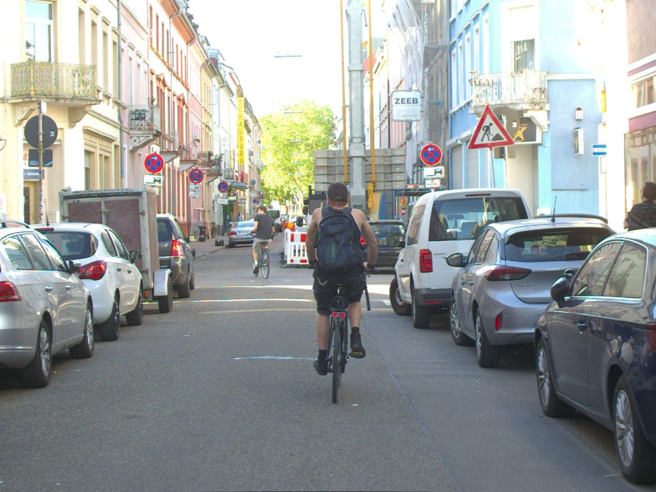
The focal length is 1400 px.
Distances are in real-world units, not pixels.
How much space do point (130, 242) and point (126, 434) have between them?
9420 millimetres

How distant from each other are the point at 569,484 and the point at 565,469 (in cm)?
52

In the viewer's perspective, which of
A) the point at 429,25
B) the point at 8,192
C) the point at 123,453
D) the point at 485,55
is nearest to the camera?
the point at 123,453

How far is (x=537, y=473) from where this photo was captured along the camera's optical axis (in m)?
8.47

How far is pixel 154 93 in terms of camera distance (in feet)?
185

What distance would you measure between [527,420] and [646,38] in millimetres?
13818

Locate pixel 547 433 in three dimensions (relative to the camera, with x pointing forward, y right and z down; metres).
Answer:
(9.96, 1.55, 1.32)

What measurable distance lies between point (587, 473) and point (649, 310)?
1132 millimetres

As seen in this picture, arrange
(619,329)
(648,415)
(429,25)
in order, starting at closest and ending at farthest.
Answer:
(648,415), (619,329), (429,25)

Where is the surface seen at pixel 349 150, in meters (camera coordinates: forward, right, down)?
(49.45, 0.76, -3.35)

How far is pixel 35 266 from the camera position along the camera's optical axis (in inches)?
501

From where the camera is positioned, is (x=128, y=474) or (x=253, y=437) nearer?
(x=128, y=474)

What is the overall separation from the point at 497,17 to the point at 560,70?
4.17 m

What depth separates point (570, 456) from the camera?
9.09 m

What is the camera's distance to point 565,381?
1013 centimetres

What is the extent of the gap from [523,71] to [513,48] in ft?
2.30

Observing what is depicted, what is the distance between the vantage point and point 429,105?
51349 mm

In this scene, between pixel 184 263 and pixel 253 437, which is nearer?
pixel 253 437

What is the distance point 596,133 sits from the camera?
1506 inches

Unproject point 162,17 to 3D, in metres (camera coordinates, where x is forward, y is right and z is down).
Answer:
(59.20, -6.99, -9.57)

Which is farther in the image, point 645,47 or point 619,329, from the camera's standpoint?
point 645,47

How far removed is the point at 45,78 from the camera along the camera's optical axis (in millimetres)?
37719

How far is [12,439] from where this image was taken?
32.3ft
